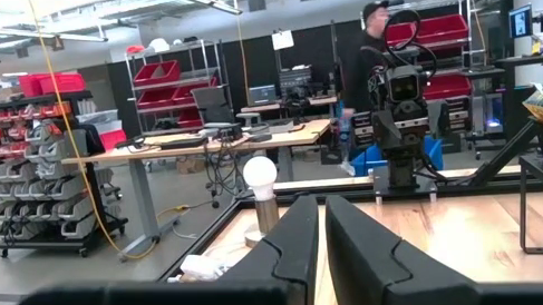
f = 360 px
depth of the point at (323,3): 4.91 m
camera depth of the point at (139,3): 5.05 m
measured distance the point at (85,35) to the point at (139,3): 1.02 m
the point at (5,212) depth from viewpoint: 2.97 m
